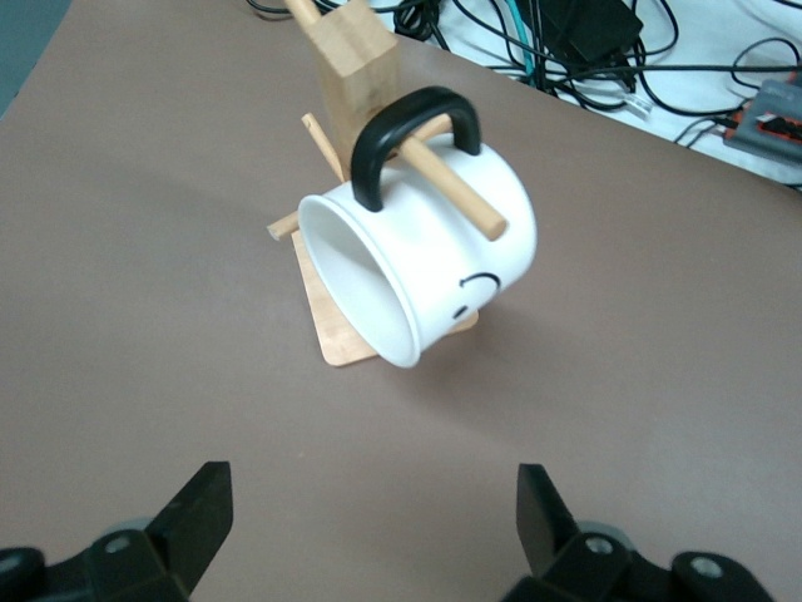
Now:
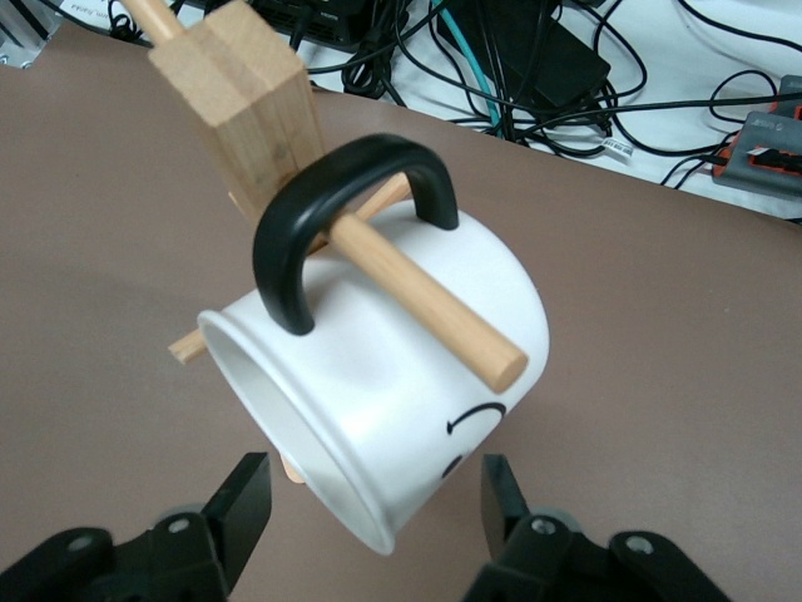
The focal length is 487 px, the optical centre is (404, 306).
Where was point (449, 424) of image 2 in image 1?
[461, 280]
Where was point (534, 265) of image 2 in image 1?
[548, 205]
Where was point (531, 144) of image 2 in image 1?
[560, 95]
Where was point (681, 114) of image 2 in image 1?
[703, 77]
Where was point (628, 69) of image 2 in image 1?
[661, 28]
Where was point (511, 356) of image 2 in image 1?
[497, 220]
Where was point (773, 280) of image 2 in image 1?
[760, 237]
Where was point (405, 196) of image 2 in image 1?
[447, 129]
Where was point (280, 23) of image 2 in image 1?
out of view
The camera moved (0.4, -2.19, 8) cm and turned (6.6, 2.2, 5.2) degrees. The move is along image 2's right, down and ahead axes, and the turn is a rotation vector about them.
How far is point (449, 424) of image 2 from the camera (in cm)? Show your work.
Same point in image 1: (461, 280)
Lens distortion: small
With the camera's turn undone = (461, 280) rotated by (-6.6, -2.2, -5.2) degrees = (442, 332)
Disparity in y = 332 − 424 = -92 px
Pixels from centre = 332 − 306 = 26 px
Depth = (focal length × move down − pixels from centre × move ahead) / disparity = (487 × (-2.19) − 26 × 8) / (-92) = (-1066.53 − 208) / (-92) = -1274.53 / (-92) = 13.9 cm
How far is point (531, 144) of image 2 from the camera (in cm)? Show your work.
Same point in image 1: (560, 95)
Lens distortion: small
With the camera's turn undone = (560, 95) rotated by (-6.6, -2.2, -5.2) degrees = (517, 149)
Disparity in x = 517 − 531 = -14 px
Pixels from centre = 517 − 404 = 113 px
Depth = (focal length × move right − pixels from centre × move ahead) / disparity = (487 × 0.4 − 113 × 8) / (-14) = (194.8 − 904) / (-14) = -709.2 / (-14) = 50.7 cm
